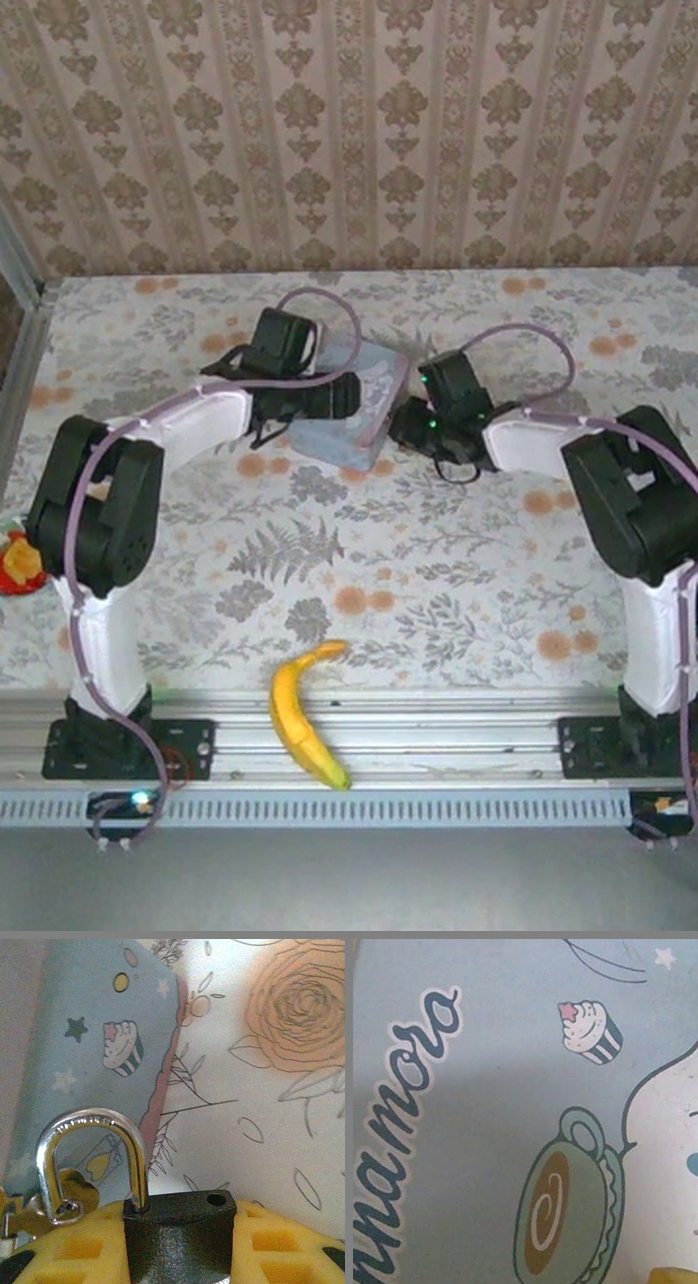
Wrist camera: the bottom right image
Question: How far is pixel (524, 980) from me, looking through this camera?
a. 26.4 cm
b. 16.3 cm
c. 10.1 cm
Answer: c

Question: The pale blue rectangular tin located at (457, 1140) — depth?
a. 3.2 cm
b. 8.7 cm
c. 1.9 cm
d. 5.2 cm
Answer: b

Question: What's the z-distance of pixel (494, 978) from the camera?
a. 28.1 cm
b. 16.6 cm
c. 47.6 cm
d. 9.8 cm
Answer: d

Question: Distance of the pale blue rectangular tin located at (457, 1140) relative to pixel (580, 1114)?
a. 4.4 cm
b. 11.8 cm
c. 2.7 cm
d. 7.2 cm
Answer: c

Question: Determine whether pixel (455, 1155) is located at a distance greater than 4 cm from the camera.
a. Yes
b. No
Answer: a

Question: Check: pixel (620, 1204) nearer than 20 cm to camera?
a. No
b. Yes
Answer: b

